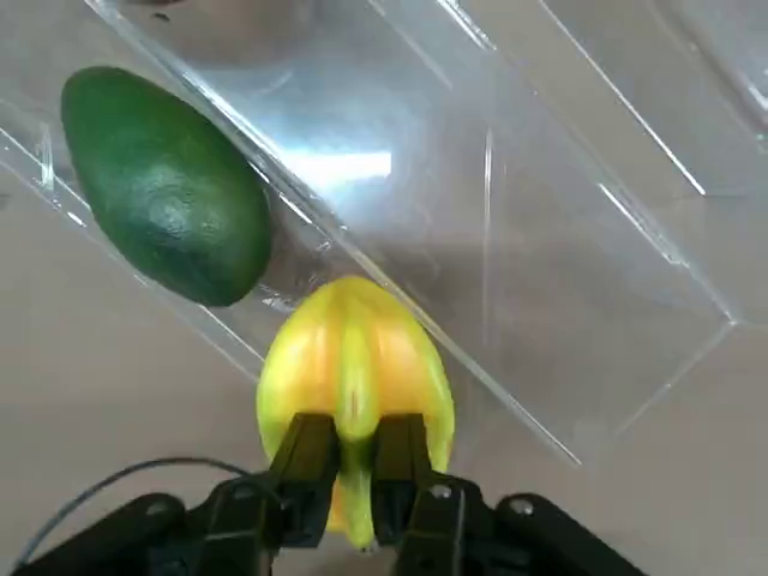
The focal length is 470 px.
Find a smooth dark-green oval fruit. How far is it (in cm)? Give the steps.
Location: (174, 195)
Edge pixels: (64, 87), (257, 279)
Span in pixels = √((257 - 64)² + (279 - 87)²) = 272 px
Real span ≈ 9.4 cm
Depth = focal length · real span / span in pixels = 470 · 9.4 / 272 = 16.2 cm
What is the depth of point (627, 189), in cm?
24.1
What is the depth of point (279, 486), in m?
0.108
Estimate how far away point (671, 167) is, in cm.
24.1
